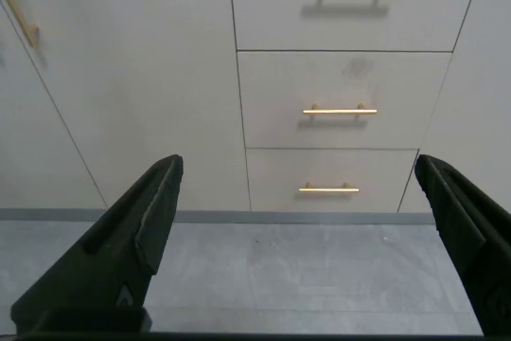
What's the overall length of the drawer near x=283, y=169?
Maybe 40.3 cm.
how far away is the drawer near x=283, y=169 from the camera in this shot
I'd estimate 77.8 cm.
